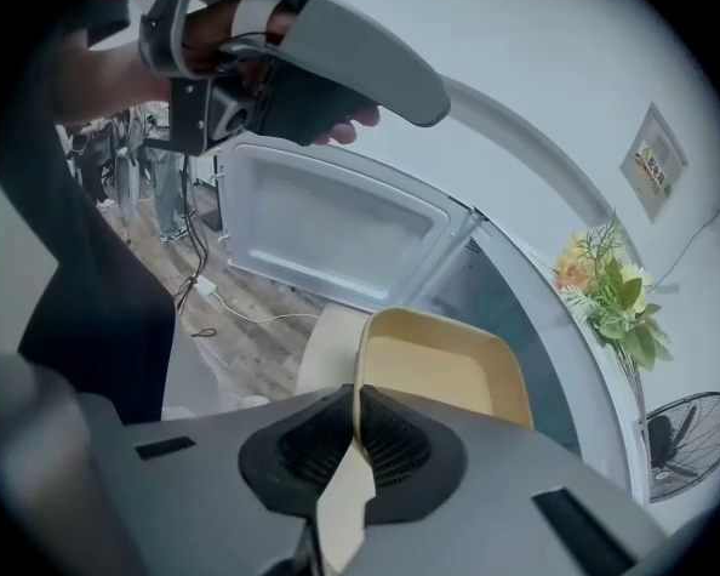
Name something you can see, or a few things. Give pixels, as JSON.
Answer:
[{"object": "tray", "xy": [433, 366]}]

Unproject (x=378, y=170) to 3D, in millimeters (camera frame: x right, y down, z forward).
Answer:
(22, -139, 195)

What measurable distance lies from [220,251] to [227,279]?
0.316m

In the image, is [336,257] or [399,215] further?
[336,257]

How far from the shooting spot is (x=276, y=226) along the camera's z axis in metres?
0.262

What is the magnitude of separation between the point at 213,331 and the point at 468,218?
48.67 inches

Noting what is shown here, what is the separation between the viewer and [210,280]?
1054 millimetres

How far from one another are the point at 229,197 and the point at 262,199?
57 mm

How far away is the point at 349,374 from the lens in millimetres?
277

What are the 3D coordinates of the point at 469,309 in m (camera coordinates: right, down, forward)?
(0.240, 0.046, 0.365)

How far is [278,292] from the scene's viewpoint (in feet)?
3.892

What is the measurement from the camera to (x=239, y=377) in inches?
30.97

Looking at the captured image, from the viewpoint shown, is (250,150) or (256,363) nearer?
(250,150)

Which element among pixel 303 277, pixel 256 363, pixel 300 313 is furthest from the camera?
pixel 300 313

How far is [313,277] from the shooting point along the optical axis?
0.314 m

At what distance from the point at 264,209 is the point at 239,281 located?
1.131m

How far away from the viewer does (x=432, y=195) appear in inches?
8.15

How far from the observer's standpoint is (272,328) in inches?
40.22
